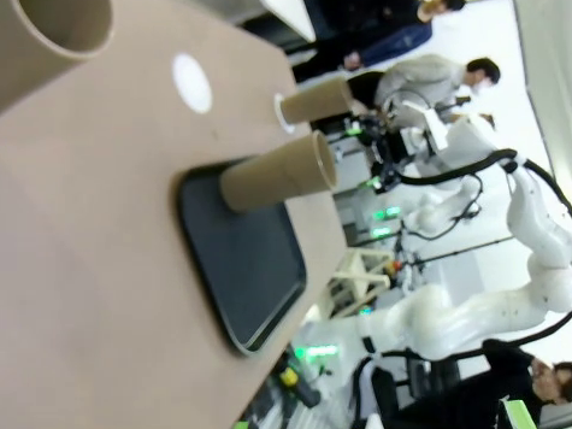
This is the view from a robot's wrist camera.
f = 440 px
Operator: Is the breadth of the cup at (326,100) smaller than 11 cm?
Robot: yes
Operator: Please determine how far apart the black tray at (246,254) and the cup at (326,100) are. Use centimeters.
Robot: The distance is about 44.7 cm.
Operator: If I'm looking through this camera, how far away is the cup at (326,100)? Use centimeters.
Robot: I'd say 91.9 cm.
